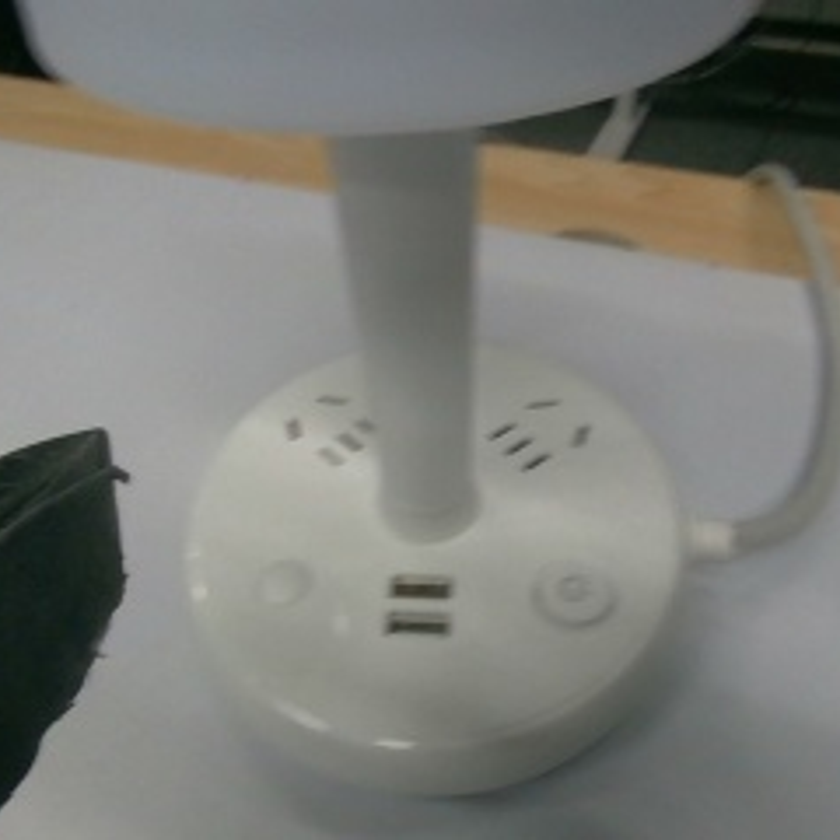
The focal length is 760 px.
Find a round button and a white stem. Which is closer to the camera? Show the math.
Round button: at (572, 589), depth: about 16.1 cm
White stem: at (407, 173), depth: about 10.9 cm
Depths: 10.9 < 16.1
Answer: white stem
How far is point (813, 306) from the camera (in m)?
0.266
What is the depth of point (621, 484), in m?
0.181
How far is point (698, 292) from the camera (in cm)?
27.4
